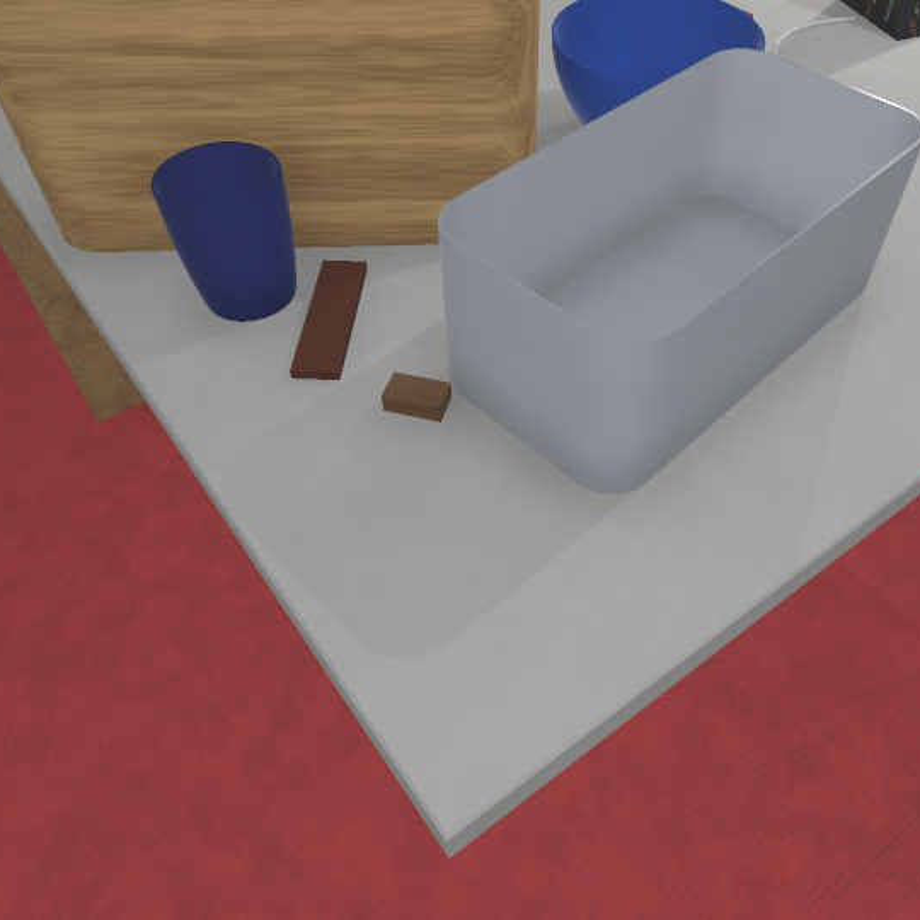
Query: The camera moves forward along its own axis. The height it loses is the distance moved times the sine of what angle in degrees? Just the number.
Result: 50
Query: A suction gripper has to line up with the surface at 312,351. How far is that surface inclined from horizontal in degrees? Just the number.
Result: 0
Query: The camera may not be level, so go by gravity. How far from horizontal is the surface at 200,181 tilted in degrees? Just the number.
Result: 88
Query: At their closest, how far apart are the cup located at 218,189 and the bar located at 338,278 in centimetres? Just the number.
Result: 1.4
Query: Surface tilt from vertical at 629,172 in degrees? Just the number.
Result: 0
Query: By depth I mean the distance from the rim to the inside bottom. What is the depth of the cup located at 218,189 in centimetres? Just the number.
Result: 8.4
